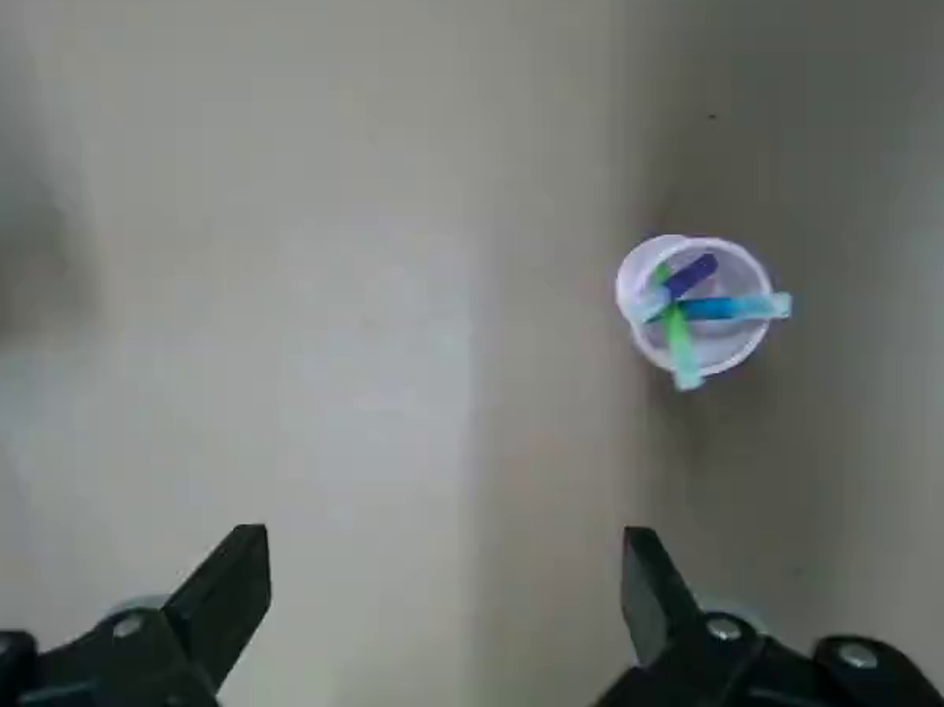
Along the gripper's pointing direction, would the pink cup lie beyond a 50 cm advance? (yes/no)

No

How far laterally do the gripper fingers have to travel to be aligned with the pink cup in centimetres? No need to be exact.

18 right

